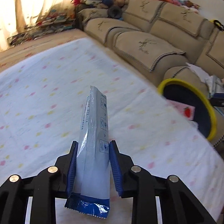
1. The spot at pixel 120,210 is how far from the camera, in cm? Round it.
12 cm.
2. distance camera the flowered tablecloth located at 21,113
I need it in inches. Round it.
7 in.
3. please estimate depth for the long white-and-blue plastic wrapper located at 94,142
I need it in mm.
113 mm.
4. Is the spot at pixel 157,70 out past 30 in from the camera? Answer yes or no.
Yes.
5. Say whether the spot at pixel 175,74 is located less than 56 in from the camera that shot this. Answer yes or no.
Yes.
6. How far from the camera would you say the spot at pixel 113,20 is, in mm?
1481 mm.
